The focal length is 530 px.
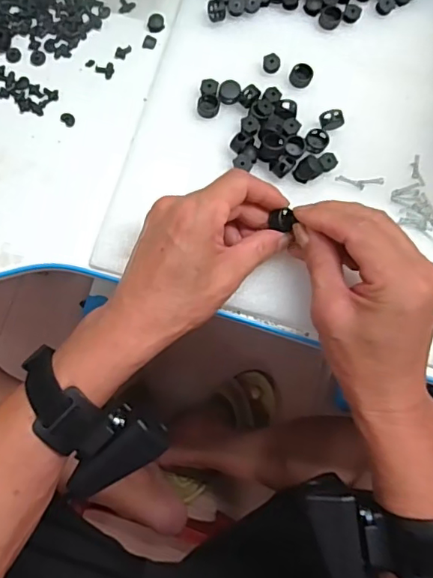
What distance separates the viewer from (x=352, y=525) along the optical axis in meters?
0.353

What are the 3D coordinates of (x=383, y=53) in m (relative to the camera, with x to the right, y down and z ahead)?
(0.131, -0.190, 0.423)

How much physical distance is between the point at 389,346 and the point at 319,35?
0.258 meters

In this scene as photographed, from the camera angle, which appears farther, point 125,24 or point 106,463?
point 125,24

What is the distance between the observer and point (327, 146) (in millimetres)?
400

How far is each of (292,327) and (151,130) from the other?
0.183 m

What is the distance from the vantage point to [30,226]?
378 millimetres

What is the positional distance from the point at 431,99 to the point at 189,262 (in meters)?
0.248

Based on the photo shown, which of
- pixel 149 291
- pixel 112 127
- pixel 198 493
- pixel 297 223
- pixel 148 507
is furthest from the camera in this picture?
pixel 198 493

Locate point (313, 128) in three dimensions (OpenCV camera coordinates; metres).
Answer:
(0.071, -0.123, 0.399)

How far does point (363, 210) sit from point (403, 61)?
168 mm

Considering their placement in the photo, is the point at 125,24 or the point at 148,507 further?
the point at 148,507

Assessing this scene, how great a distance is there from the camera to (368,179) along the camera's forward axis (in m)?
0.400

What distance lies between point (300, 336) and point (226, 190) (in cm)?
12.4

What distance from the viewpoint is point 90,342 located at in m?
0.326

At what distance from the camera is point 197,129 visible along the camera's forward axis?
39.8 centimetres

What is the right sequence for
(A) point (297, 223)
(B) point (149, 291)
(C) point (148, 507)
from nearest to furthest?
(B) point (149, 291)
(A) point (297, 223)
(C) point (148, 507)

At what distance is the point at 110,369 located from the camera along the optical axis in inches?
12.70

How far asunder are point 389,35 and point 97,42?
0.781 ft

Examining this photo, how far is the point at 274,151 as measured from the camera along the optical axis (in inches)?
15.02

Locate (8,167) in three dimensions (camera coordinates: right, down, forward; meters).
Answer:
(-0.164, -0.095, 0.386)

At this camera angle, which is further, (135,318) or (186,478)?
(186,478)

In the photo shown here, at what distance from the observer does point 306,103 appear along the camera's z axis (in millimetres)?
402
